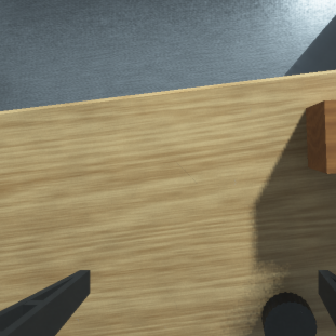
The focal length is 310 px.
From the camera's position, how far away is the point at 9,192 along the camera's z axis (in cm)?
20.4

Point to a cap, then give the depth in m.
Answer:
[288, 323], 0.167 m

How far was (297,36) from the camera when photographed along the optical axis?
78.5 cm

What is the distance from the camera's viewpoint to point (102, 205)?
0.636ft

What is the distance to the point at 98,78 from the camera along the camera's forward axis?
0.910 metres

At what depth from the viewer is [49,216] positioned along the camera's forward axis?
0.659 feet

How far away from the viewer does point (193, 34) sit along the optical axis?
2.768 ft

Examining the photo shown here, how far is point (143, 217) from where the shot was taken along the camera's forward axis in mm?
190
